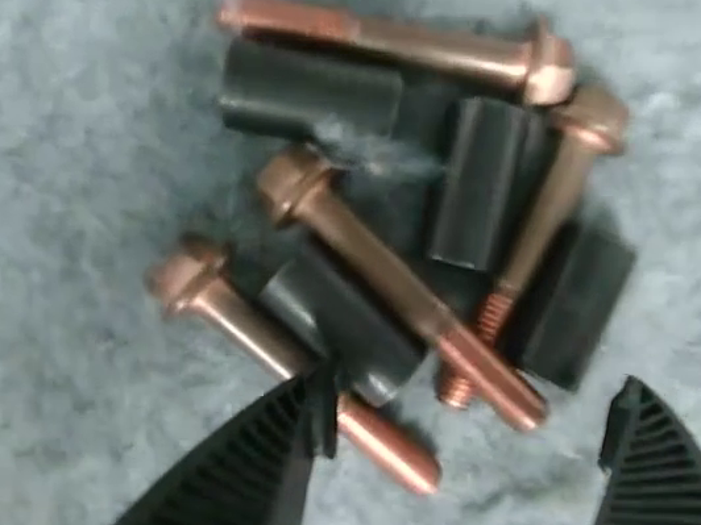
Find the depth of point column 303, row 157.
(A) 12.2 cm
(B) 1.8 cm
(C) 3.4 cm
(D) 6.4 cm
A
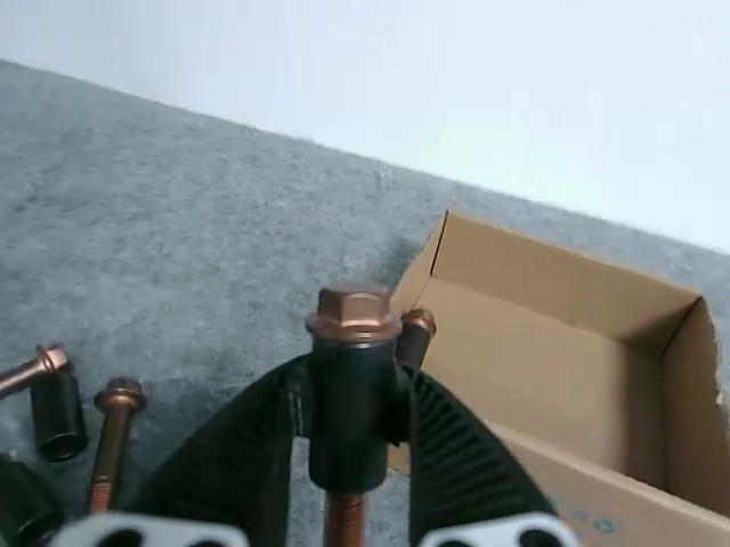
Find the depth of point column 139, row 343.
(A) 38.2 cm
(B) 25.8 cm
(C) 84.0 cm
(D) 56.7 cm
B
